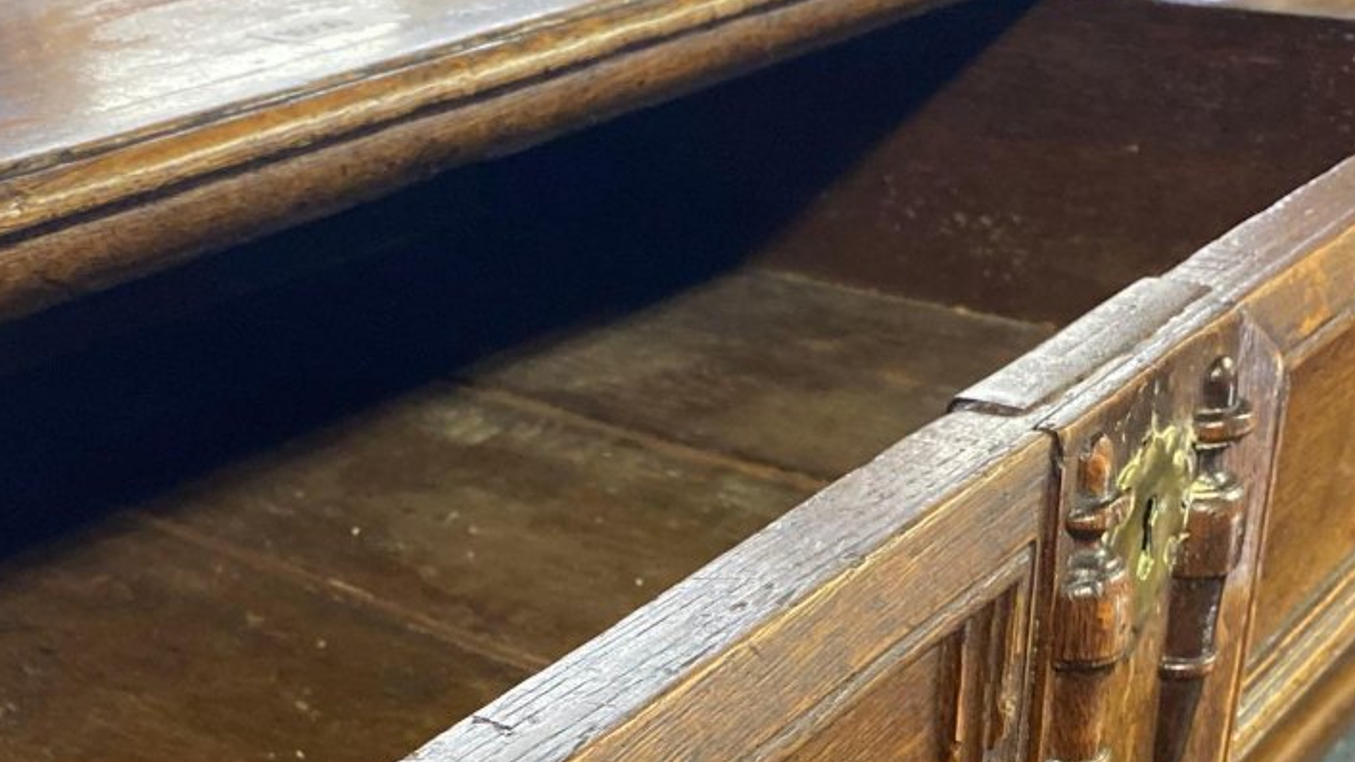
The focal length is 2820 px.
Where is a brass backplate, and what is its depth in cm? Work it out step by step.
Position in the image: (1156, 509)
Edges: (1137, 620), (1167, 421)
Apparent size = sqrt((1167 - 1137)**2 + (620 - 421)**2) = 201 px
True size ~ 5.2 cm
Distance = focal length * true size / apparent size = 2820 * 5.2 / 201 = 73.0 cm
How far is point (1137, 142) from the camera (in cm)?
103.3
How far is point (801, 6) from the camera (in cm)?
80.0
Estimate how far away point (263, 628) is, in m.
0.85
